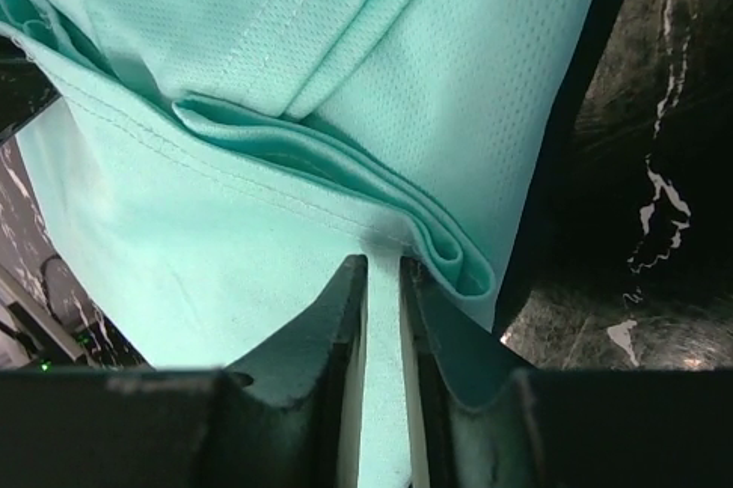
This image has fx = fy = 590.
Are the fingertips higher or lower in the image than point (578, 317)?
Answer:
higher
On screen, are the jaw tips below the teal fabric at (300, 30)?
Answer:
yes
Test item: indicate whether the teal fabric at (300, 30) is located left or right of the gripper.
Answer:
left
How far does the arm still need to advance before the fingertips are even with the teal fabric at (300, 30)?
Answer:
2cm
